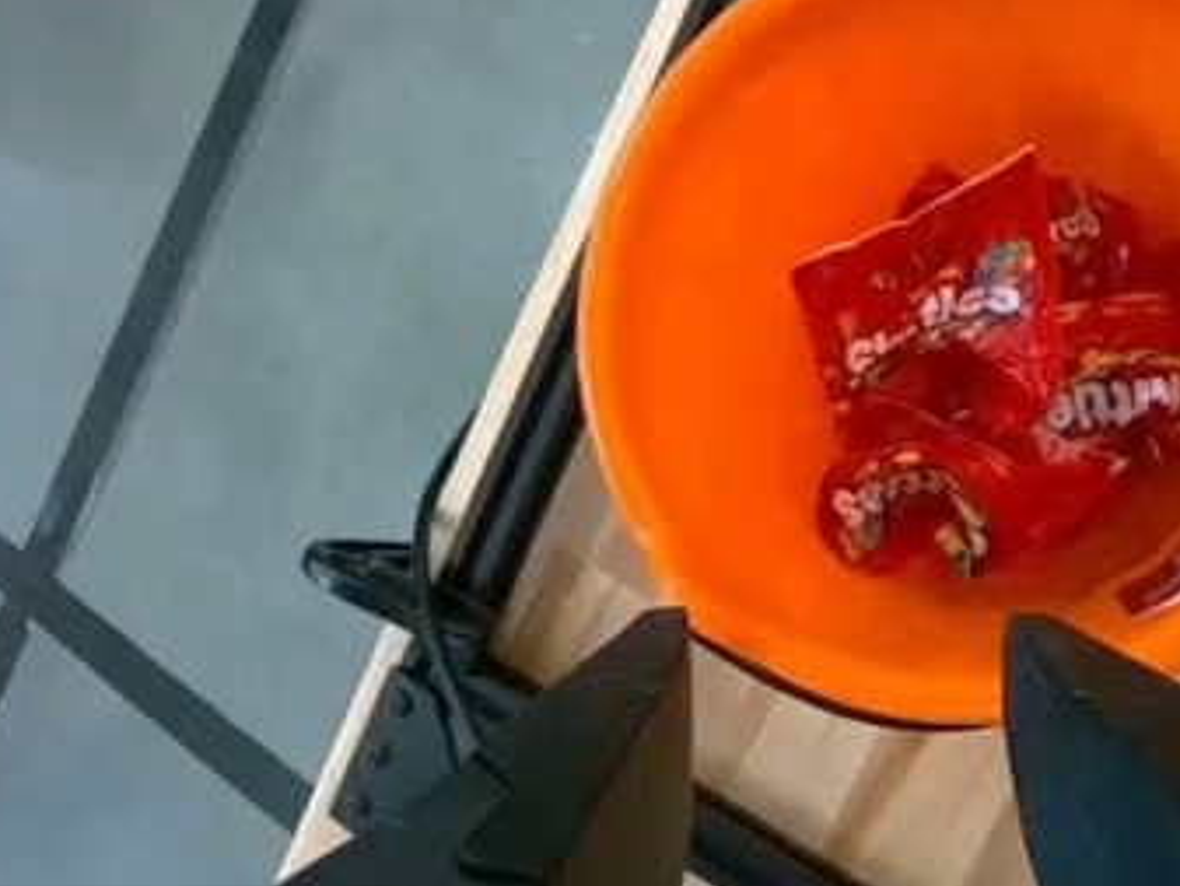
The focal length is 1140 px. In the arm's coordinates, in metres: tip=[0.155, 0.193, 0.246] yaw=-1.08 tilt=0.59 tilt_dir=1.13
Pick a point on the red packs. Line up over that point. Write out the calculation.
Red packs: pixel (999, 379)
Where the gripper would land: (1095, 613)
Gap right in the picture ≈ -0.013 m
Gap up in the picture ≈ 0.058 m
Picture right, in the arm's axes = (cos(yaw), sin(yaw)) = (cos(-1.08), sin(-1.08)) = (0.471, -0.882)
Picture up, in the arm's axes = (-sin(yaw), cos(yaw)) = (0.882, 0.471)
Move = gap right · picture right + gap up · picture up = -0.013 · (0.471, -0.882) + 0.058 · (0.882, 0.471) = (0.045, 0.039) m
Goal = tip + move = (0.155, 0.193) + (0.045, 0.039) = (0.200, 0.232) m
Distance to move = √(0.045² + 0.039²) = 0.060 m
Already lined up (within 0.02 m)? 0.060 ≥ 0.02, so no
